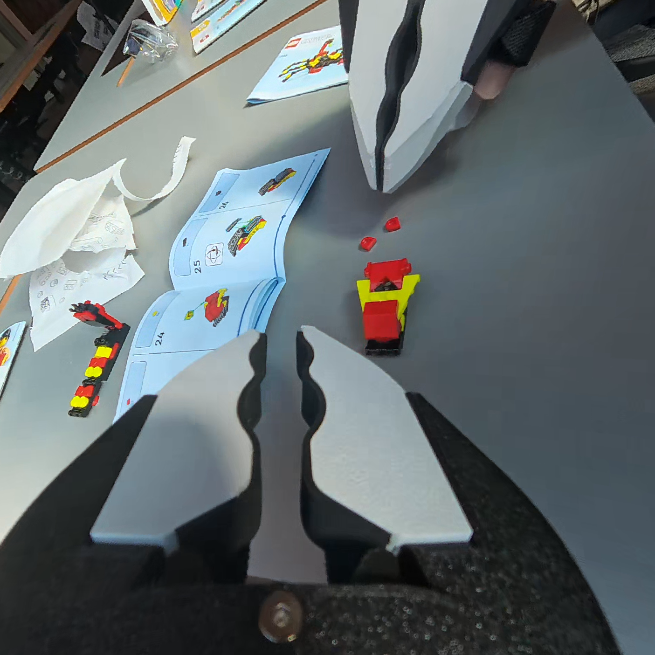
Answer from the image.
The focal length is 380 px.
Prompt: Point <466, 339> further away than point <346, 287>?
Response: no

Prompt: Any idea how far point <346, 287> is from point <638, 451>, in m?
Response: 0.145 m

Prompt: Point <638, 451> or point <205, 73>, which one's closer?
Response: point <638, 451>

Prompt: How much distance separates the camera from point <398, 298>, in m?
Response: 0.188 m

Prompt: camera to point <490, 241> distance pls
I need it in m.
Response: 0.206 m

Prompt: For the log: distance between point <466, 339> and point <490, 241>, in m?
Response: 0.057 m

